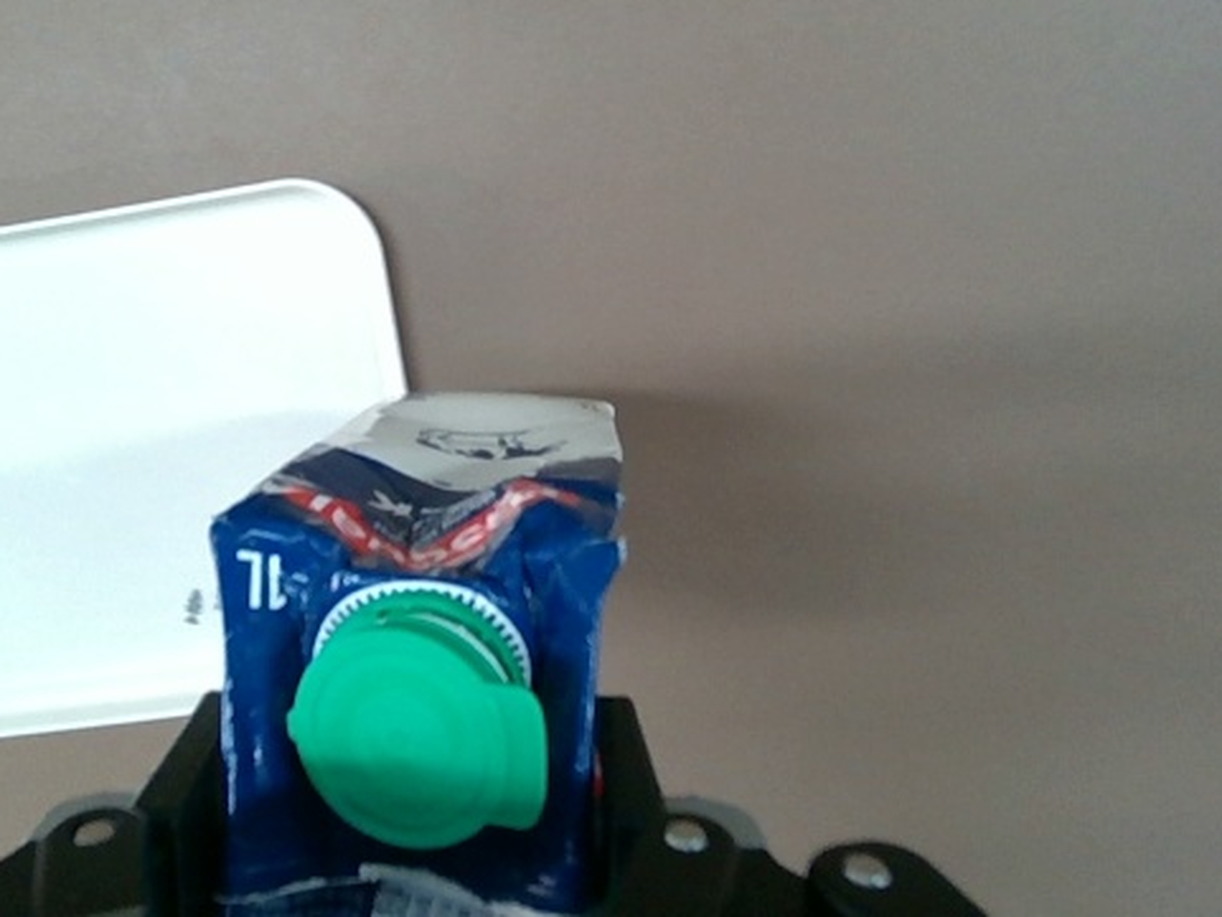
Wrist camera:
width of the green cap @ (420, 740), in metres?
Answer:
About 0.031 metres across.
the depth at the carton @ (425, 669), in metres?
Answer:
Maybe 0.120 metres.
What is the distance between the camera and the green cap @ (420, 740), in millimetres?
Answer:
The green cap @ (420, 740) sits about 121 millimetres away.
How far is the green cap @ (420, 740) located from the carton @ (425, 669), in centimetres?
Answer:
Somewhere around 0.9 centimetres.
